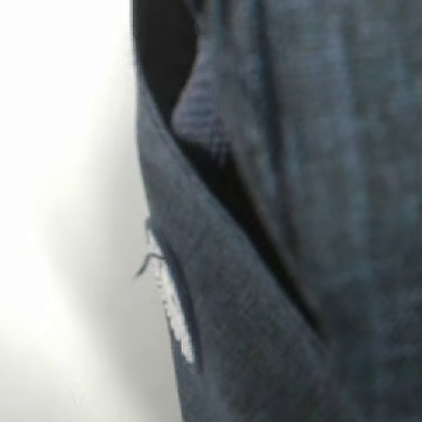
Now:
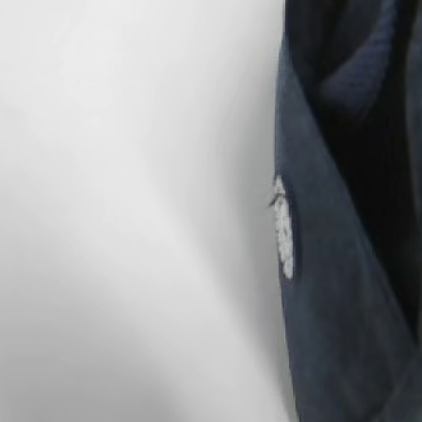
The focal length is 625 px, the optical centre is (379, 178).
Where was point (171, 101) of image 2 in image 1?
[1, 175]
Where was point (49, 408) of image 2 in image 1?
out of view
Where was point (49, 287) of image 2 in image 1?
out of view
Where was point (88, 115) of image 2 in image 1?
out of view
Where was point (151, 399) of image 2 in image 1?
out of view
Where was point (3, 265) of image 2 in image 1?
out of view
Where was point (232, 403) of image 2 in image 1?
out of view
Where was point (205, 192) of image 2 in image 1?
[47, 290]
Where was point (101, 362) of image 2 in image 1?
out of view
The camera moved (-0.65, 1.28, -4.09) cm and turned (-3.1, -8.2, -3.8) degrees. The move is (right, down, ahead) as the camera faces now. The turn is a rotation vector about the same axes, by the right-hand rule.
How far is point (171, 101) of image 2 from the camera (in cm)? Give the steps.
Same point in image 1: (1, 175)
Lens distortion: too large to triangulate
Depth by eye: about 27.5 cm
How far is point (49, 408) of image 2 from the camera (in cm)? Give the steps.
Same point in image 1: out of view, so can't triangulate
Depth by eye: about 22.1 cm
